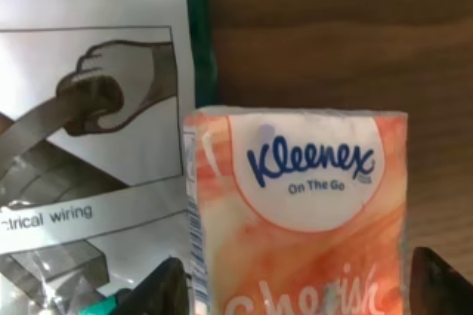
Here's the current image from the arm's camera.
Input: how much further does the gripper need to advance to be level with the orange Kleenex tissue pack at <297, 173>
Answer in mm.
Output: 17 mm.
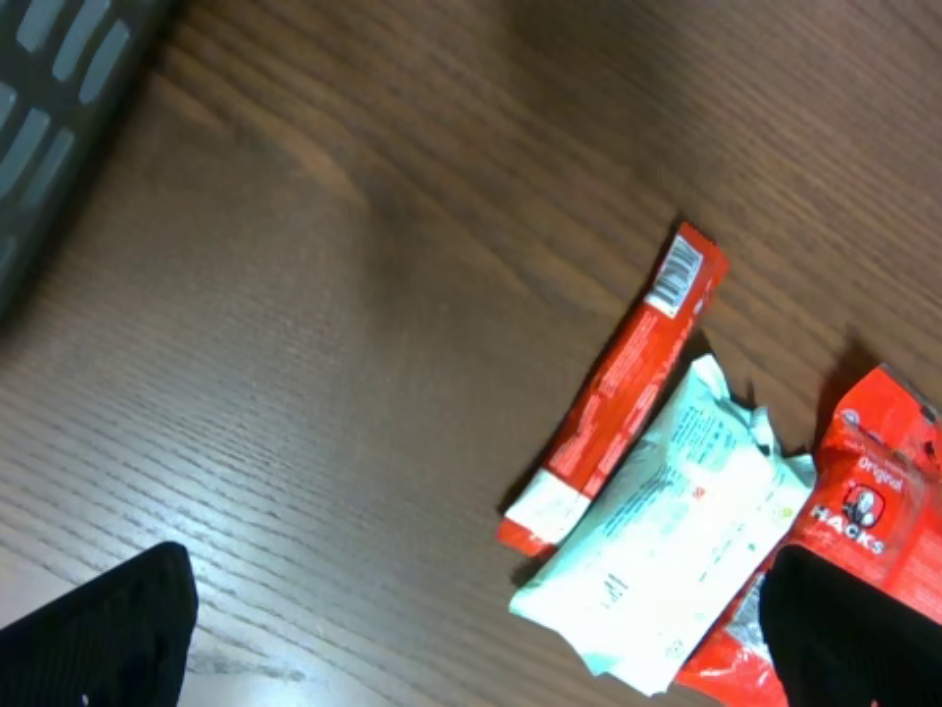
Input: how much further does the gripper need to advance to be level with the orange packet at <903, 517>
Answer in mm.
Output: 142 mm.
